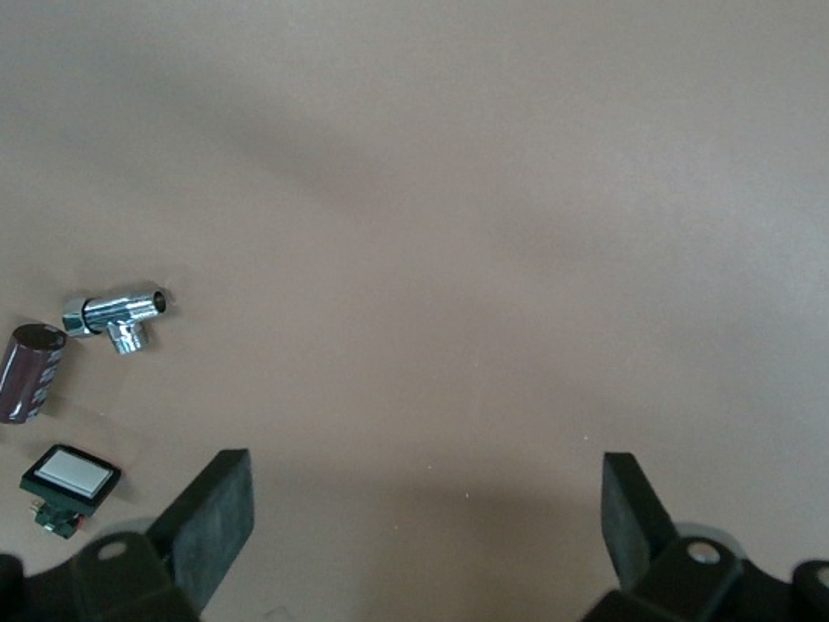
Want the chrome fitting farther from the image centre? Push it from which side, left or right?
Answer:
Right
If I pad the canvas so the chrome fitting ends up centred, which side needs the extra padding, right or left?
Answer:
Left
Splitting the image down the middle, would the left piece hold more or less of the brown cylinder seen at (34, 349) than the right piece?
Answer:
More
